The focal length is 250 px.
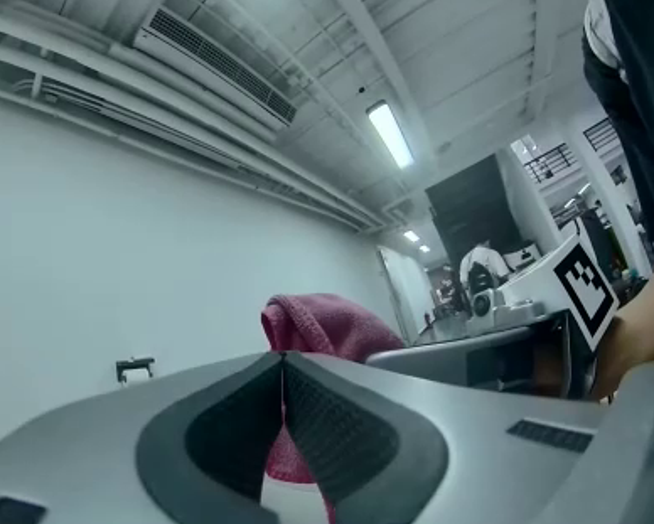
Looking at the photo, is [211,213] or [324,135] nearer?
[211,213]

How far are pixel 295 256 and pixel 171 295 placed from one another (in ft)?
4.636

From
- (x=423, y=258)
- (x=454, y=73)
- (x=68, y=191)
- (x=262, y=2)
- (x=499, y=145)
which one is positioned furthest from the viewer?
(x=423, y=258)

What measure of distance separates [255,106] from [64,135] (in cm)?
129.7

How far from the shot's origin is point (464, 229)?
4390 mm

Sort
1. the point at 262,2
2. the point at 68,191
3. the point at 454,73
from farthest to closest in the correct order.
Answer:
the point at 454,73
the point at 262,2
the point at 68,191

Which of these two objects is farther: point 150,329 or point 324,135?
point 324,135

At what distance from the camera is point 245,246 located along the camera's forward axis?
6.549 feet

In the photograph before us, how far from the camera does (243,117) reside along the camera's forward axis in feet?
5.191

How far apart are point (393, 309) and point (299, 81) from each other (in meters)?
3.949

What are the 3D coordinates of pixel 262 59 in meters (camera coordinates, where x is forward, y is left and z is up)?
(1.428, 0.409, 1.428)

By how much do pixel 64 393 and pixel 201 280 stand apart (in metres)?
1.000

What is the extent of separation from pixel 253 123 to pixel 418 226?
4362mm

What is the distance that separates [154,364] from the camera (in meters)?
1.100

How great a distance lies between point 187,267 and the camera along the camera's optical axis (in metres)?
1.470

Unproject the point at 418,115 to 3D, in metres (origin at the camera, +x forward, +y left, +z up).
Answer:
(2.264, -0.956, 1.408)

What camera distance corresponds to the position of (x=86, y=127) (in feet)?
3.219

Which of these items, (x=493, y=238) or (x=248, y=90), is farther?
(x=493, y=238)

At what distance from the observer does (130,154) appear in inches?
50.84

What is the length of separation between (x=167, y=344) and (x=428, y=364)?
1.446 m

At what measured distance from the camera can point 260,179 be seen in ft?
7.638

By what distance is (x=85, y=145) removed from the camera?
1.014m

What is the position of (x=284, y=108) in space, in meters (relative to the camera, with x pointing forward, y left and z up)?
(1.698, 0.294, 1.159)
